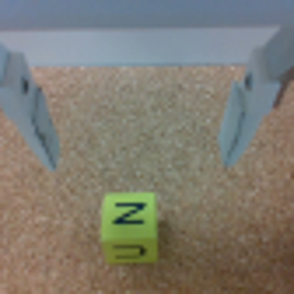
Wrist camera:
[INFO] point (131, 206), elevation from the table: 0.03 m
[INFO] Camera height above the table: 0.24 m
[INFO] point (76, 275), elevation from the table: 0.00 m
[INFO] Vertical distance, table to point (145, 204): 0.03 m
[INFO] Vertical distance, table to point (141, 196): 0.03 m
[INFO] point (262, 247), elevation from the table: 0.00 m
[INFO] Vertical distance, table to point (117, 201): 0.03 m
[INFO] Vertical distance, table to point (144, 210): 0.03 m
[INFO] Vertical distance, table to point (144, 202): 0.03 m
